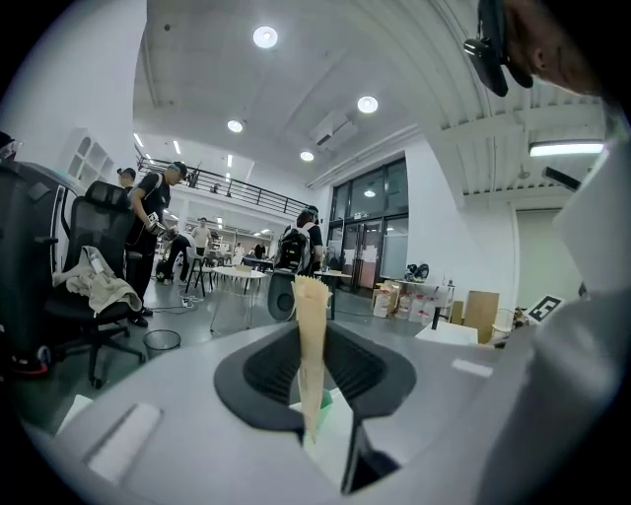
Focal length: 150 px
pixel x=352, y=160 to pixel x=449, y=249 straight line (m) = 4.5
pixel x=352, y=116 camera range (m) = 3.7
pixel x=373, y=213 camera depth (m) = 4.6
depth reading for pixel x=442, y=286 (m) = 2.2
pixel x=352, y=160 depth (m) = 5.0
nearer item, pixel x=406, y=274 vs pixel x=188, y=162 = pixel x=406, y=274
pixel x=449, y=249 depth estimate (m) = 2.5
